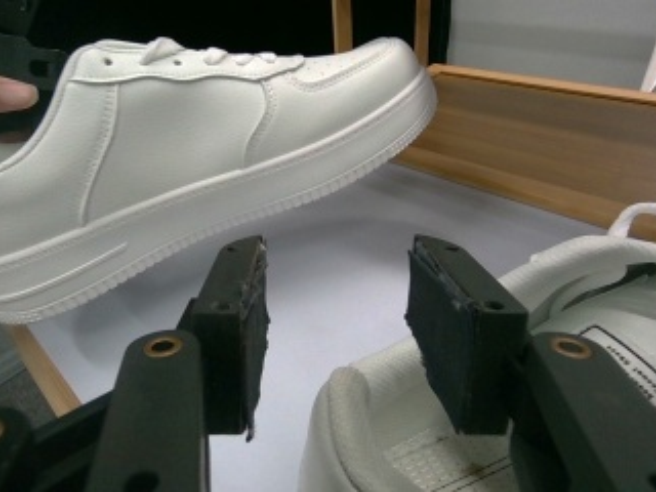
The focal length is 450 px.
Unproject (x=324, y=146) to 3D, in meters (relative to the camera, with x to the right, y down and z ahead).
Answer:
(-0.002, -0.050, 0.226)

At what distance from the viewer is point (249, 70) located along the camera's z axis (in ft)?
0.677

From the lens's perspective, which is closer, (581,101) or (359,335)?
(359,335)

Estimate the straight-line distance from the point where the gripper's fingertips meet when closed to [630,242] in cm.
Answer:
9.5

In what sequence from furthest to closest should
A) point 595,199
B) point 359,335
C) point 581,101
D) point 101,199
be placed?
point 581,101 > point 595,199 > point 359,335 > point 101,199

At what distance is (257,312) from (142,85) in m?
0.144

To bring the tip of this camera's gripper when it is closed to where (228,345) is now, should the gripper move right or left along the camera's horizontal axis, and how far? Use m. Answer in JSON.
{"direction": "left", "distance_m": 0.018}

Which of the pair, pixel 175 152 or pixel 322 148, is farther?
pixel 322 148

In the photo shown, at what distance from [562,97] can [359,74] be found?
1.090ft

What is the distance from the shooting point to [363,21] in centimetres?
164.0

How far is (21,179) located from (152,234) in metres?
0.060

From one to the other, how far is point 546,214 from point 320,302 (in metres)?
0.176

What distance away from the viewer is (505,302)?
7.7 centimetres

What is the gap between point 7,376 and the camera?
1.063 m

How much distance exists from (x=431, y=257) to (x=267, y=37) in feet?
4.778

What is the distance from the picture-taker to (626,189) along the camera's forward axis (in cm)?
33.2

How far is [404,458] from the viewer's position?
170 mm

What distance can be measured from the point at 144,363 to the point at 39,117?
0.225m

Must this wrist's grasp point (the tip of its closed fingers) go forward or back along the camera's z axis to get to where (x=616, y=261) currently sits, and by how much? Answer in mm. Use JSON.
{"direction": "forward", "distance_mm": 30}

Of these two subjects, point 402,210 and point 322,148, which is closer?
point 322,148

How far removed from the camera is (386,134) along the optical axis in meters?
0.240

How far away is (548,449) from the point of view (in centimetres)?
6.8

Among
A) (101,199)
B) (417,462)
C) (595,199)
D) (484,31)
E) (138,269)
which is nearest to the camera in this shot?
(417,462)

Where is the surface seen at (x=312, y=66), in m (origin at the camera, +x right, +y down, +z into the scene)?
(-0.008, -0.090, 0.223)

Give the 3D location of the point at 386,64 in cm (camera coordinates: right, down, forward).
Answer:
(3.0, -9.4, 23.4)

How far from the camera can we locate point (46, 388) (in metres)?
0.247

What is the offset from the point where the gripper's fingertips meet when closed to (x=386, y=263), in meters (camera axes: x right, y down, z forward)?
(0.036, 0.005, 0.186)
